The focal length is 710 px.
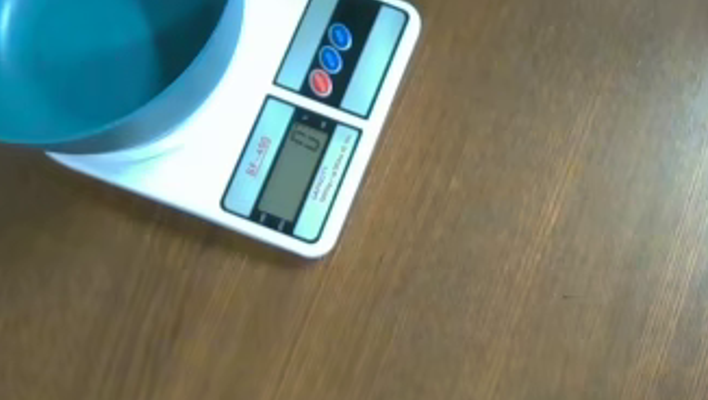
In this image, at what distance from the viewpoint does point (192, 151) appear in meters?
0.38

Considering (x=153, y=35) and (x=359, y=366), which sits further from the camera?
(x=153, y=35)

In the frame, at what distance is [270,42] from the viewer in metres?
0.40

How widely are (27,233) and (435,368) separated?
0.793ft

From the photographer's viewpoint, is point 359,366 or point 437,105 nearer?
point 359,366

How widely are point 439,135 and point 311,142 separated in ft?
0.23

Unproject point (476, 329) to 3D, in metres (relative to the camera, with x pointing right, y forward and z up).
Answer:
(0.064, 0.362, -0.068)

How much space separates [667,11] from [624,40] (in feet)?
0.10

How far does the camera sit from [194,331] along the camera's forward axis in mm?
381

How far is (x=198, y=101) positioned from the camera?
35.1 cm

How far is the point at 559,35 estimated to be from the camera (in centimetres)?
40.2

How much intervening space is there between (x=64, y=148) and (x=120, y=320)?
0.369 ft

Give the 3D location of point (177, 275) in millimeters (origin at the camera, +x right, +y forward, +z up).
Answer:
(-96, 391, -42)

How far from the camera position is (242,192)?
0.38 metres

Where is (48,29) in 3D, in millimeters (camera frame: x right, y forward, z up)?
(-164, 396, 91)

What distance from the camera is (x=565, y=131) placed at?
1.267ft

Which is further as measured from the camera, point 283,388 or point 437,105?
point 437,105

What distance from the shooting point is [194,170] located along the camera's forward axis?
1.248ft

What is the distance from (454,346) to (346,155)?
0.12 meters

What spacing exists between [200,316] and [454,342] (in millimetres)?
137

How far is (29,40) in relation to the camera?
0.39 m
